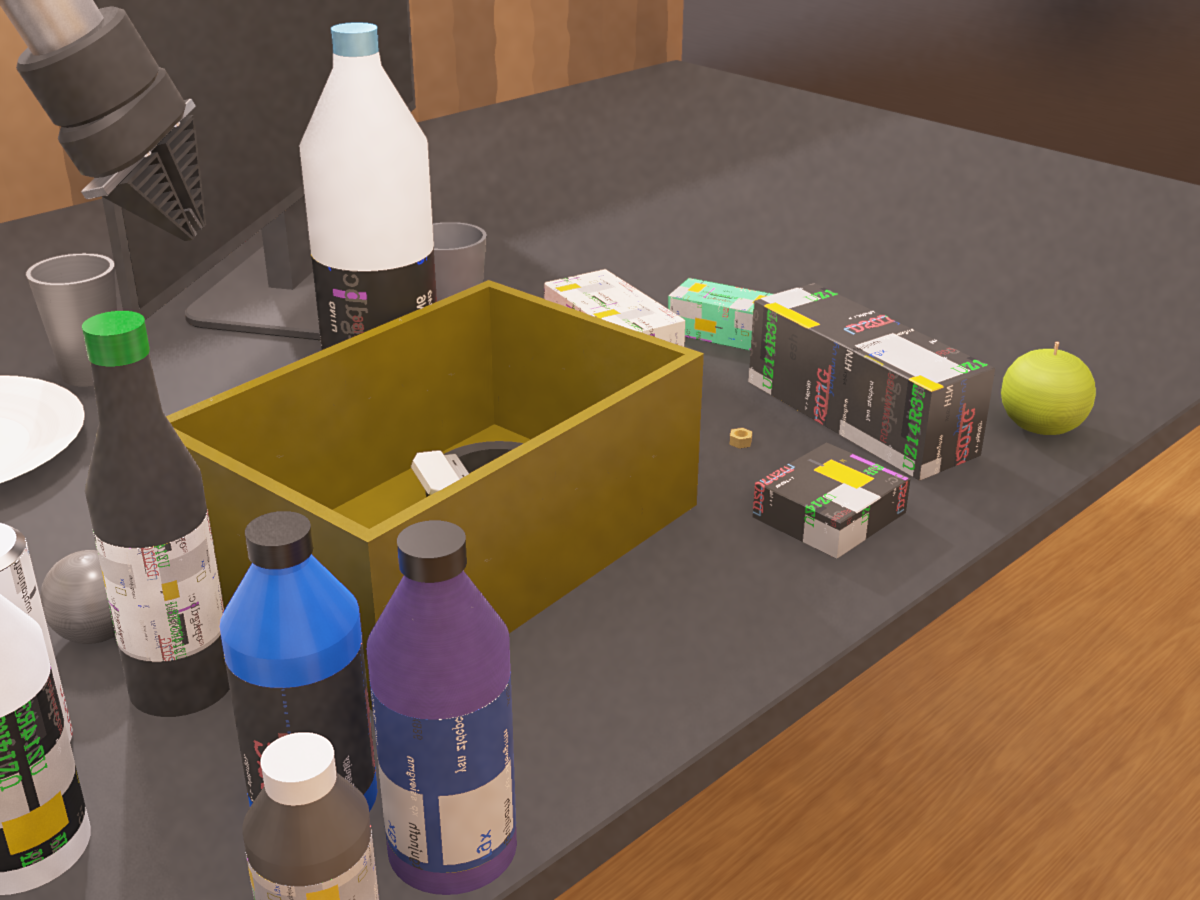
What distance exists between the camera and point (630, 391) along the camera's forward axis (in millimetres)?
859

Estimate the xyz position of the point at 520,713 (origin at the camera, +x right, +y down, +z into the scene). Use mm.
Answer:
(-45, 150, 770)

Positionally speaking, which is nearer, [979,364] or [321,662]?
[321,662]

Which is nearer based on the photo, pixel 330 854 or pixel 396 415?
pixel 330 854

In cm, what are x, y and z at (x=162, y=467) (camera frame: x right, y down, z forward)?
(-22.8, 0.9, 70.2)

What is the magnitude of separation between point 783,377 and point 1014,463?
7.63 inches

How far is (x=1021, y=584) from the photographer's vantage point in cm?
210.6

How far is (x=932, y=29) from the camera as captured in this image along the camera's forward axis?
347.4 cm

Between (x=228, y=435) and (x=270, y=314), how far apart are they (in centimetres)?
39.6

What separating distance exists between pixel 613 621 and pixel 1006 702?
118.0 centimetres

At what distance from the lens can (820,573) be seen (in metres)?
0.893

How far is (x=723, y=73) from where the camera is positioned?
2.045 m

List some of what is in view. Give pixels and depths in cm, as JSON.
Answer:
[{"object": "bottle", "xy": [296, 655], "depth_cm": 62.7}, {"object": "box", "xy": [831, 499], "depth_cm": 91.8}]

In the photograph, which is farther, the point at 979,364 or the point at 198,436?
the point at 979,364

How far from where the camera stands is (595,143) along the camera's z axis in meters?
1.730

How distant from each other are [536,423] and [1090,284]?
62.4 cm

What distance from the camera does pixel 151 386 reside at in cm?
69.3

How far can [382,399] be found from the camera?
0.958 meters
